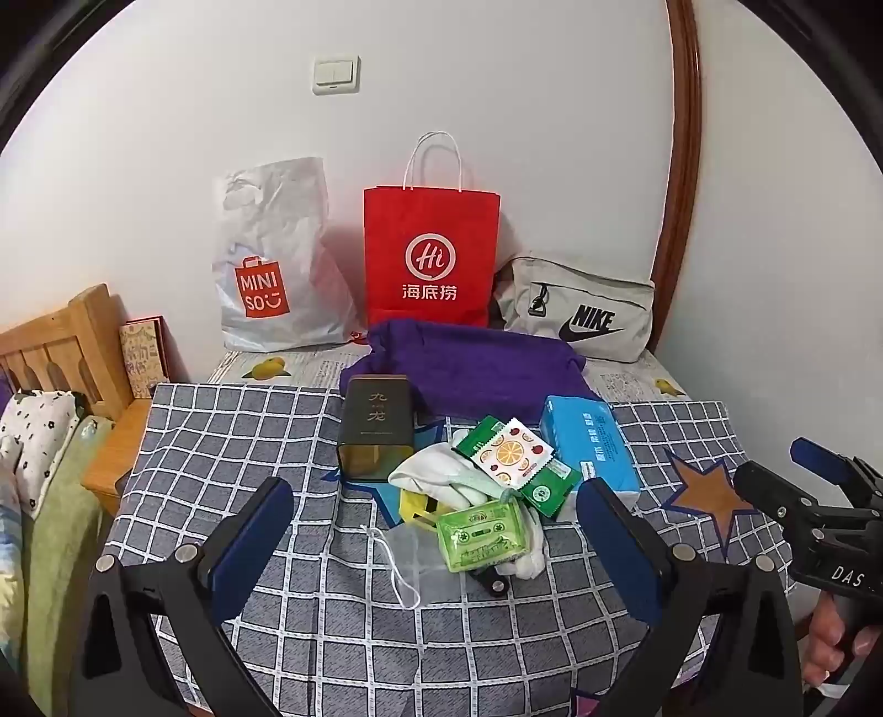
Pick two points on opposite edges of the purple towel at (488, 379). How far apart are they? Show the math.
Physical span ≈ 35.7 cm
Edge pixels: (353, 363), (596, 393)
Span in the image = √((596 − 353)² + (393 − 363)²) = 245 px
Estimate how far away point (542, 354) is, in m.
0.586
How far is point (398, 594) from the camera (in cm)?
25.6
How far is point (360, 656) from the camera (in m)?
0.200
